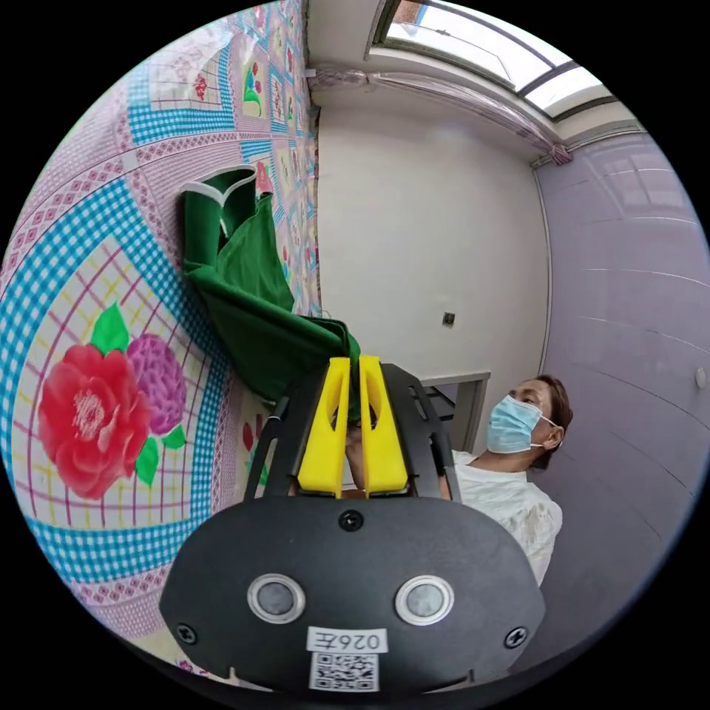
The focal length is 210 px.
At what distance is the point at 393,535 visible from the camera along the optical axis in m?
0.043

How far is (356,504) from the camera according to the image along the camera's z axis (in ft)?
0.168

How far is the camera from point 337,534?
4.4 cm
